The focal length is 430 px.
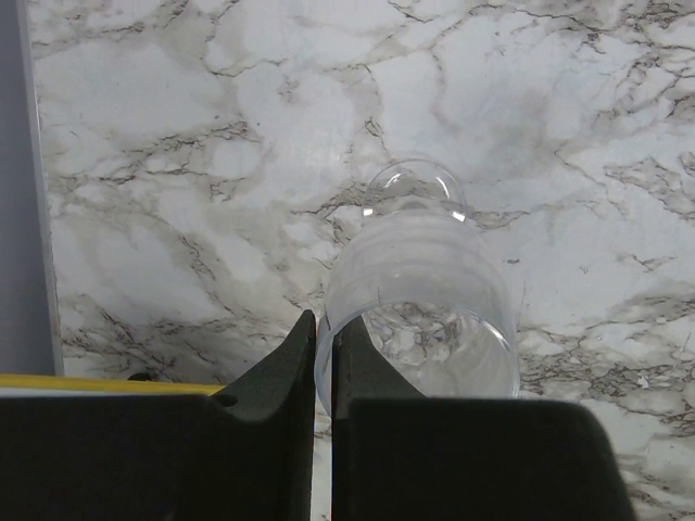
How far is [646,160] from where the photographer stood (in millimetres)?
257

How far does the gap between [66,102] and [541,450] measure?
0.379m

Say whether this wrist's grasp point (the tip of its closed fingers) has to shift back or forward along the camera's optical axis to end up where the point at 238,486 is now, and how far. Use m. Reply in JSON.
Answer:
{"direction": "back", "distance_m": 0.098}

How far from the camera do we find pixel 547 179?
26.9 cm

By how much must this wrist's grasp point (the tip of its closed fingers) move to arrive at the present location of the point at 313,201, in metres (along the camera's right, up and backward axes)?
(-0.019, 0.064, -0.148)

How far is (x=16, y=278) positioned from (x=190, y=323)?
154 mm

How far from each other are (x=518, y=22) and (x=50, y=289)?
40.2 centimetres

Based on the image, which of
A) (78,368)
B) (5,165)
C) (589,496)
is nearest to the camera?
(589,496)

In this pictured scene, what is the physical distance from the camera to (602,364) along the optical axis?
0.968 ft

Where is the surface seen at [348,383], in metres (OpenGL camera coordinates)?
(-0.001, -0.023, -0.083)

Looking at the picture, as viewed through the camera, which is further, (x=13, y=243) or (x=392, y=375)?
(x=13, y=243)

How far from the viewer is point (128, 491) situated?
29 mm

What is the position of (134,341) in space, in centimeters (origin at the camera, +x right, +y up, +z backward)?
(-18.2, -6.3, -35.3)

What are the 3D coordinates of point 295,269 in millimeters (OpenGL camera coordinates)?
(-41, -3, -313)

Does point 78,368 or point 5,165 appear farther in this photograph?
point 78,368

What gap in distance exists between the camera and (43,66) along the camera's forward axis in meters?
0.303

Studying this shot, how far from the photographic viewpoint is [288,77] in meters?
0.278

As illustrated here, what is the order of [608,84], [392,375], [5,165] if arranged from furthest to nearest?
[5,165], [608,84], [392,375]

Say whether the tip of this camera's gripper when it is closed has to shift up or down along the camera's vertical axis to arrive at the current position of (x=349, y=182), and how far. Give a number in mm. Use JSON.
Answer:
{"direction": "up", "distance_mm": 75}

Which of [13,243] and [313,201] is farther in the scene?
[13,243]

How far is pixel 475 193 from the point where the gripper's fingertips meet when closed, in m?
0.170

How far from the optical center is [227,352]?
341 mm

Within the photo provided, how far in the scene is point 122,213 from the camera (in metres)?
0.324

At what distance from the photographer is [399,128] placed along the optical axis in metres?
0.276

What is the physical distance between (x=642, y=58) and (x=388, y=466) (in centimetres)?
30.1

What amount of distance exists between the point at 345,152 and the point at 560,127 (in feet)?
0.444

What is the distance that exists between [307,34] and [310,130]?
59 mm
